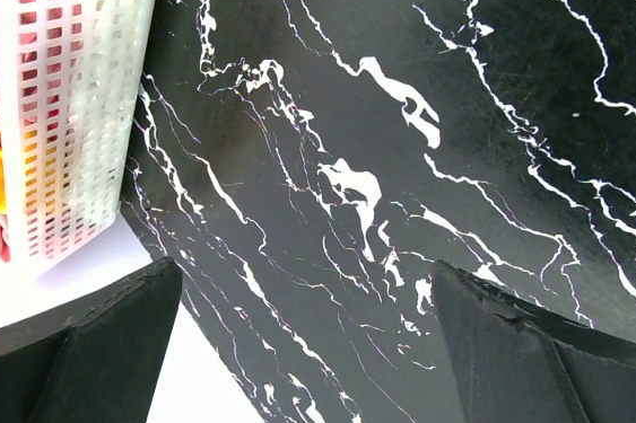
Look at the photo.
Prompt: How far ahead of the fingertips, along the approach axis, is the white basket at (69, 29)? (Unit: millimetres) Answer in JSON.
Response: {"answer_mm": 137}

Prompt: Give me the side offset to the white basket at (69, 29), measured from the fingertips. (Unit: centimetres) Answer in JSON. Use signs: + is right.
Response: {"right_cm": -12.5}

